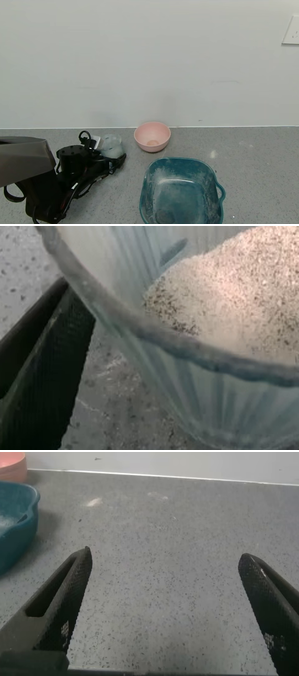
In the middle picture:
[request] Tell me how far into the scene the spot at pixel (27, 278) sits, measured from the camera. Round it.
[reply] 0.18 meters
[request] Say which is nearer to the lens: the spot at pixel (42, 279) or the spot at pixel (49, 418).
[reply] The spot at pixel (49, 418)
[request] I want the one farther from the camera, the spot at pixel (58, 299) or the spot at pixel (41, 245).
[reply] The spot at pixel (41, 245)
